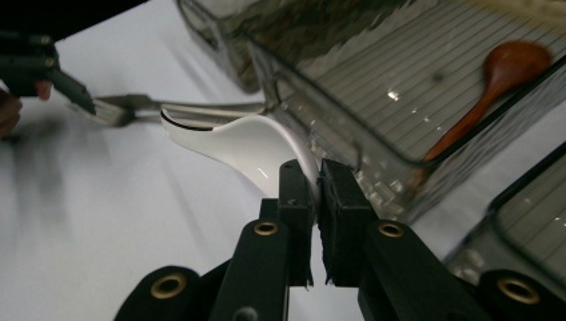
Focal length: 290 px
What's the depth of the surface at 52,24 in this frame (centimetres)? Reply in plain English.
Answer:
The distance from the camera to the surface at 52,24 is 45.4 cm.
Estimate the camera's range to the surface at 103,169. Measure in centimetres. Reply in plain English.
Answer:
From where the picture was taken, the surface at 103,169 is about 25.7 cm away.
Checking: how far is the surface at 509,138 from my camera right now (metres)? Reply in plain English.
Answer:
In this image, the depth of the surface at 509,138 is roughly 0.182 m.
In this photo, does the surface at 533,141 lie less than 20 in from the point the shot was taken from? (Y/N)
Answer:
Y.
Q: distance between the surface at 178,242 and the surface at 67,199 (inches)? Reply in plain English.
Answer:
A straight line from the surface at 178,242 to the surface at 67,199 would be 4.7 in long.
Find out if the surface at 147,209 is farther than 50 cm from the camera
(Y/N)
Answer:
N.
